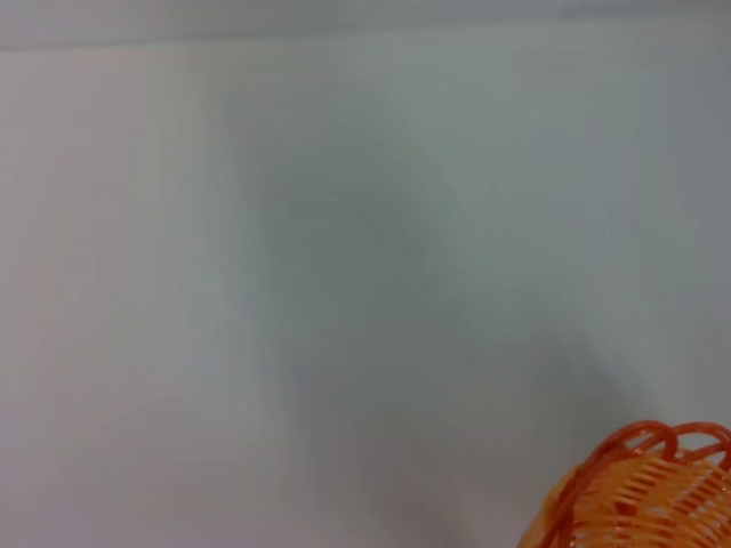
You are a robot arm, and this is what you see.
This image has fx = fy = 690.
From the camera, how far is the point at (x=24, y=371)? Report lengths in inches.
Depth: 10.2 in.
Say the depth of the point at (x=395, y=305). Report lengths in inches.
The point at (x=395, y=305) sits about 13.2 in away.
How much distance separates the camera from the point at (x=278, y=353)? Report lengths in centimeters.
I'd say 30.2 cm.
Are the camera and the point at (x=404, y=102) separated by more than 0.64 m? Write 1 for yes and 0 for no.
0
